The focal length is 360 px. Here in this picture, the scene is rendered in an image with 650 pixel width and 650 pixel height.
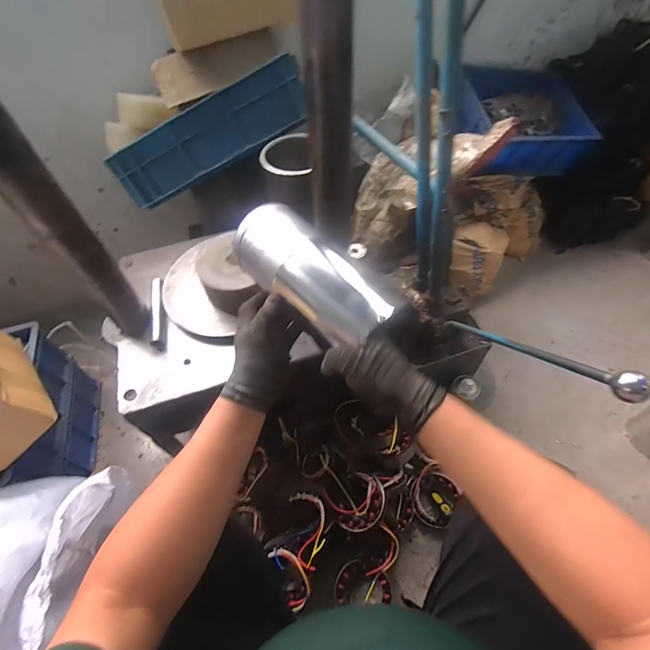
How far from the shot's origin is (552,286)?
1.25 meters

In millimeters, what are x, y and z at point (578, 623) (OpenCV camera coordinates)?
(199, 234, 282)

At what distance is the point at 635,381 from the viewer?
32.4 centimetres

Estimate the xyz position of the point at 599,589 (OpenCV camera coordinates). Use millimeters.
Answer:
(205, 198, 270)

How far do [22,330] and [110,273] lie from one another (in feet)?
1.59

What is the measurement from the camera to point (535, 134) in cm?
102.5

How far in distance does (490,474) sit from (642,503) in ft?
2.76

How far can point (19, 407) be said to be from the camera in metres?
0.66

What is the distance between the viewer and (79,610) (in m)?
0.33

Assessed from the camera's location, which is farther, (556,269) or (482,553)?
(556,269)

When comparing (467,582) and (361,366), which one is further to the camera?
(467,582)

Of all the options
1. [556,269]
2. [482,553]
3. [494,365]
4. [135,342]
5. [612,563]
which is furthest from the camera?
[556,269]

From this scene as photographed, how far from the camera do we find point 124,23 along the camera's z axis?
0.82 meters

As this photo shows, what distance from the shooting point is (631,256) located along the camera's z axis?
130.4 cm

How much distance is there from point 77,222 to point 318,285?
1.155 ft

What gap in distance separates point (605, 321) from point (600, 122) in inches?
24.06

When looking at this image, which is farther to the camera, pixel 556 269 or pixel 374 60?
pixel 556 269

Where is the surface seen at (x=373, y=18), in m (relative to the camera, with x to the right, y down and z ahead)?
(0.123, -0.768, 0.926)

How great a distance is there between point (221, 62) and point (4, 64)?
0.48 meters

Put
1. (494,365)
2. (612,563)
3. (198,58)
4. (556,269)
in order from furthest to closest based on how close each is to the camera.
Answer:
(556,269)
(494,365)
(198,58)
(612,563)

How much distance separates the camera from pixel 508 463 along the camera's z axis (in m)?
0.33

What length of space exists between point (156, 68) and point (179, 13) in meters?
0.10

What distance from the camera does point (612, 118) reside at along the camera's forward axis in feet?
3.56
